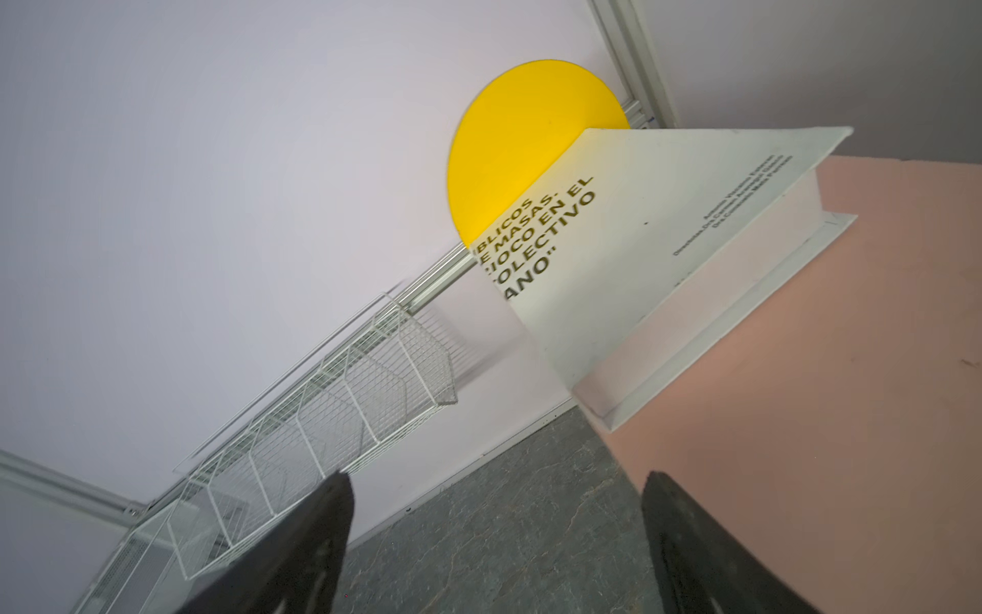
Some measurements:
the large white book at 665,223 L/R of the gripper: right
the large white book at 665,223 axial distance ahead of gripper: 12cm
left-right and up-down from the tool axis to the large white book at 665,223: 9cm to the right / 4cm up
